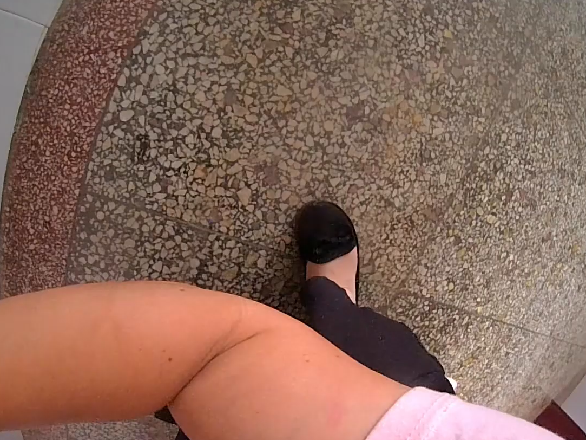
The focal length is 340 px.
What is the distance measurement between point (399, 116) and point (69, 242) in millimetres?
544

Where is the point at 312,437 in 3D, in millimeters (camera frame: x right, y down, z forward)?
(6, 75, 98)

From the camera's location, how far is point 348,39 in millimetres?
434

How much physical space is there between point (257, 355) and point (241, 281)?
0.401 m

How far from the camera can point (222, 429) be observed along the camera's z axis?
0.354ft

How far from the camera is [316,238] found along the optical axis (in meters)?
0.484

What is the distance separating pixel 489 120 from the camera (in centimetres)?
54.6

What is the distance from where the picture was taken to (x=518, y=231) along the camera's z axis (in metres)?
0.681

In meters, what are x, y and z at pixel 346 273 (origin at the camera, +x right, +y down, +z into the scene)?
(0.081, 0.081, 0.502)

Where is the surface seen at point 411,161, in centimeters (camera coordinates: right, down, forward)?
(19.5, -10.1, 53.0)

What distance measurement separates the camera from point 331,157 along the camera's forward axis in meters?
0.494

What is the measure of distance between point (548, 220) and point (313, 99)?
723 mm

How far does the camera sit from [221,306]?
149 millimetres

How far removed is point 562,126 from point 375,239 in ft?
1.951

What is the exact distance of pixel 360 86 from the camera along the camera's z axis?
1.525ft

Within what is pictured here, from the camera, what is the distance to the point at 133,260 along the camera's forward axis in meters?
0.460
